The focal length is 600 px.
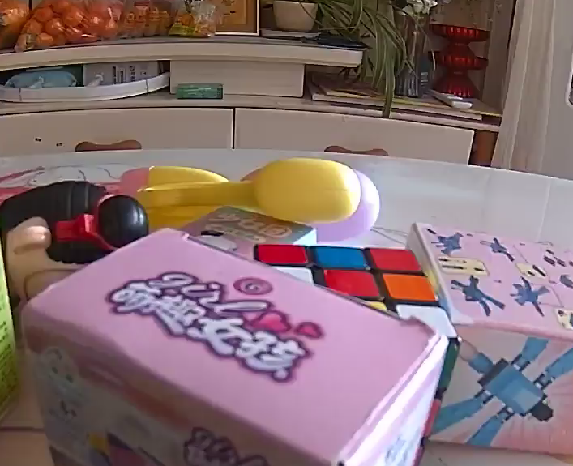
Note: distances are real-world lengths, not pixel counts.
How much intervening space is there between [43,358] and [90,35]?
3.937ft

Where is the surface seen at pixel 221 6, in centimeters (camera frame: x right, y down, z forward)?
(-12.8, -51.5, 128.2)

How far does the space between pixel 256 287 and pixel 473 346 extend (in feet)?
0.253

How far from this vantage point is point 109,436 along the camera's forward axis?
0.100 m

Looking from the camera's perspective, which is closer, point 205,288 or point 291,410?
point 291,410

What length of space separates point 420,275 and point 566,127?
51.30 inches

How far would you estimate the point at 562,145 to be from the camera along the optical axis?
1304mm

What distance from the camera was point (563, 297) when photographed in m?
0.178

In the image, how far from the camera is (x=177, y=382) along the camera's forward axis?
3.38 inches

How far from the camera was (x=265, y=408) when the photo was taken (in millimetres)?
82

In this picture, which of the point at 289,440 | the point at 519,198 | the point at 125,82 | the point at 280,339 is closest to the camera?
the point at 289,440

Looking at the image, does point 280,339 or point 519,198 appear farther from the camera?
point 519,198

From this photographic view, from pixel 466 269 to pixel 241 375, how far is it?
11.7 centimetres

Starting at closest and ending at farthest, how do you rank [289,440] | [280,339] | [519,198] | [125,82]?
[289,440], [280,339], [519,198], [125,82]

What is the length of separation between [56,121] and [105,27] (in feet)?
0.734

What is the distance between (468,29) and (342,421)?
1.490 meters

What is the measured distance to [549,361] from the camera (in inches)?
6.30

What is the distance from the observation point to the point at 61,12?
1.119 metres

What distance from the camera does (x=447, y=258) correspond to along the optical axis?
0.628 ft

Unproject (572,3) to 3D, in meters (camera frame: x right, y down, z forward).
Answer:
(0.643, -0.554, 1.193)

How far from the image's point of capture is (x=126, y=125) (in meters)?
1.199

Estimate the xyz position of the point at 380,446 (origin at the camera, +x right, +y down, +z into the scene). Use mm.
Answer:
(14, 30, 83)
